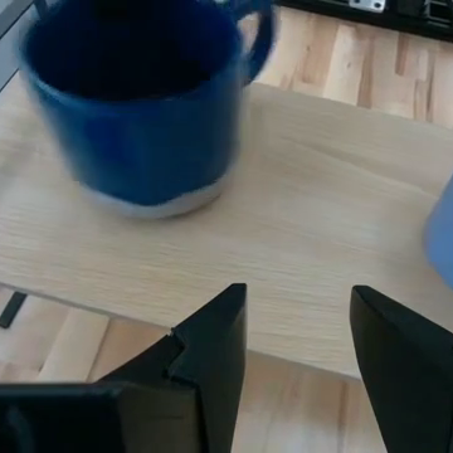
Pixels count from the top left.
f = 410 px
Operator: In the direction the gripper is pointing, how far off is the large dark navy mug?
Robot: 16.9 cm
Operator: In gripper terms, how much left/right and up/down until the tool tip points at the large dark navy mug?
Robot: 8.7 cm to the left, 6.1 cm up
